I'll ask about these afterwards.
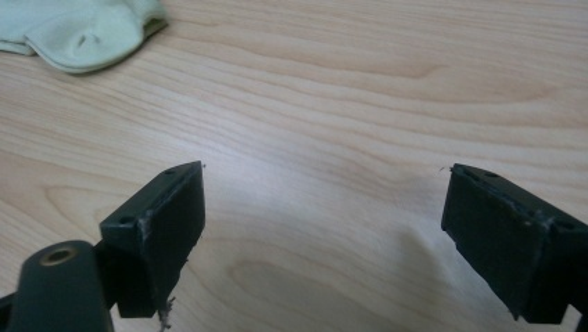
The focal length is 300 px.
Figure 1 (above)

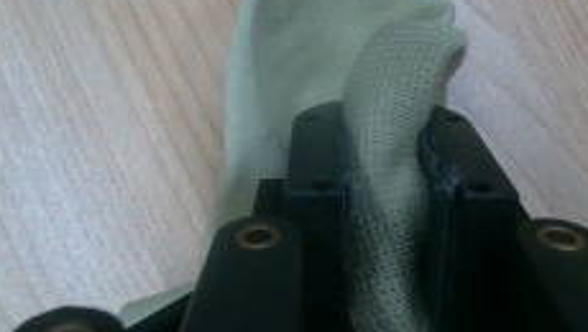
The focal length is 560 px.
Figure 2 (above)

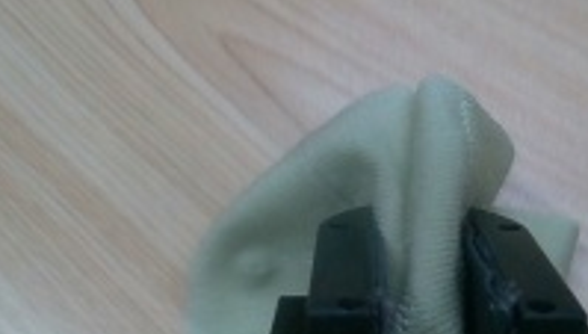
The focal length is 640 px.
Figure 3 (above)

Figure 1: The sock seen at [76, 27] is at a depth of 19.7 centimeters.
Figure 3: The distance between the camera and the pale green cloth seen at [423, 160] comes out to 10.2 centimeters.
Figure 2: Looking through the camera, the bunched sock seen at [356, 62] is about 9.3 centimeters away.
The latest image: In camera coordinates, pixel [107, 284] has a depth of 12.8 centimeters.
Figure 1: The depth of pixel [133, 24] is 18.4 centimeters.
